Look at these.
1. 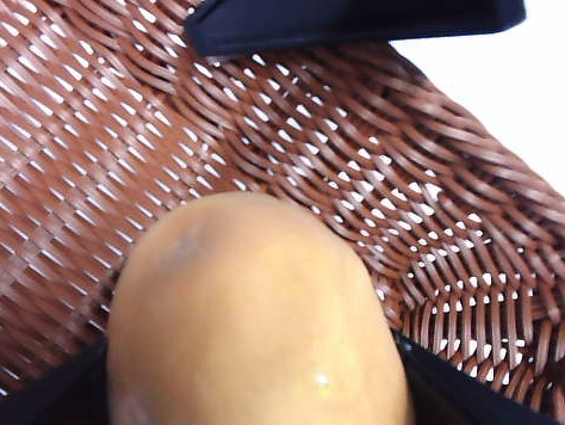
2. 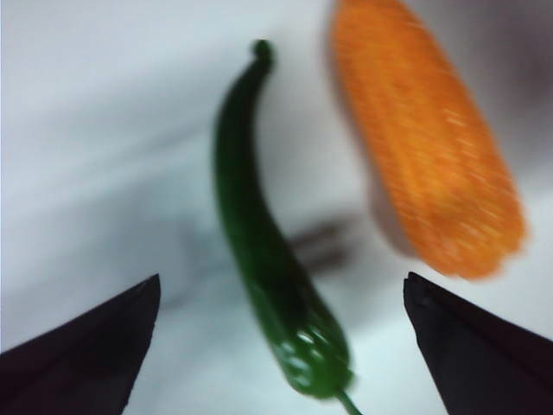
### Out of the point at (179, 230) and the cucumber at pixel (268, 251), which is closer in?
cucumber at pixel (268, 251)

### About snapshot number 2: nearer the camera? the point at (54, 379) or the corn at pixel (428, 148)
point at (54, 379)

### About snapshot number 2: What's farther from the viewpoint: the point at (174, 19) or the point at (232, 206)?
point at (174, 19)

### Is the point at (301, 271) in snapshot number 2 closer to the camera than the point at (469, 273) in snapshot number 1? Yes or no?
yes

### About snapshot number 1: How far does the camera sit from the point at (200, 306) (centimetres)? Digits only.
9.2

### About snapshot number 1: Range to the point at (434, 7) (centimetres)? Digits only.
14.2

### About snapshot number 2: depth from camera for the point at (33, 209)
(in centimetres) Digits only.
19.2

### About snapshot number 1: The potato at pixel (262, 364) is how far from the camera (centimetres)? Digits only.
8.6

